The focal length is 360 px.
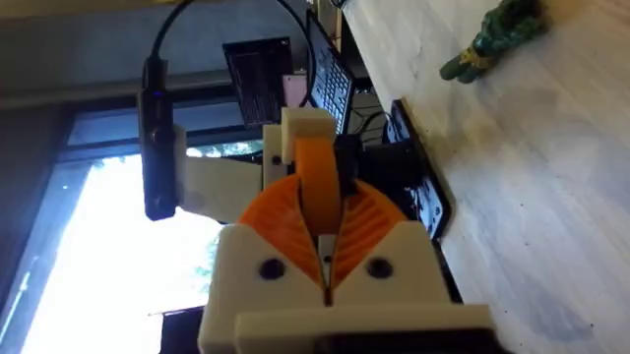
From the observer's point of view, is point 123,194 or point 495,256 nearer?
point 495,256

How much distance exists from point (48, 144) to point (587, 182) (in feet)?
15.379

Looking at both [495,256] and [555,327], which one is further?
[495,256]

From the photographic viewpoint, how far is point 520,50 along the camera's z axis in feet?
0.885

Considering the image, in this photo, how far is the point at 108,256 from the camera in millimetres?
3319

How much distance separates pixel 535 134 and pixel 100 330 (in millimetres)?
3662

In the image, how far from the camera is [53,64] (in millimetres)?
3647

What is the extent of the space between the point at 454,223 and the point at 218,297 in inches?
13.21

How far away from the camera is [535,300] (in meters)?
0.278

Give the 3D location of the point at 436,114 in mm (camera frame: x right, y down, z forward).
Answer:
(138, -68, 423)

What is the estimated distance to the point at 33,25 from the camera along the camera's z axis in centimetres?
330.4

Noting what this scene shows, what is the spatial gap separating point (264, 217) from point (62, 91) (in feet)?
15.558

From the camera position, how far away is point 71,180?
3.643 m

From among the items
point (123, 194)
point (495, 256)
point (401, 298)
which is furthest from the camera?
point (123, 194)

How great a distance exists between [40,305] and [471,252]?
3.833 m

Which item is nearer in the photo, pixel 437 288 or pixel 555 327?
pixel 437 288

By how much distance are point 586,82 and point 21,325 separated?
4018mm

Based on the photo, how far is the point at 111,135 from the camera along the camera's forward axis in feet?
13.386

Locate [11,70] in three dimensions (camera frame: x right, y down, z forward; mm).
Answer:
(-3087, -1023, 3599)

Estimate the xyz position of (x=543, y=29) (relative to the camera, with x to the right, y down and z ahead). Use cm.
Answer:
(15.3, -9.7, 24.4)

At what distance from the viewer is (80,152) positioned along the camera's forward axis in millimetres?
3888

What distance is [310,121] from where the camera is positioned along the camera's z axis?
0.237 meters

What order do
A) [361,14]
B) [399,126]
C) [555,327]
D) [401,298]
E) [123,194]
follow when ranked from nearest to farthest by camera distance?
1. [401,298]
2. [555,327]
3. [399,126]
4. [361,14]
5. [123,194]
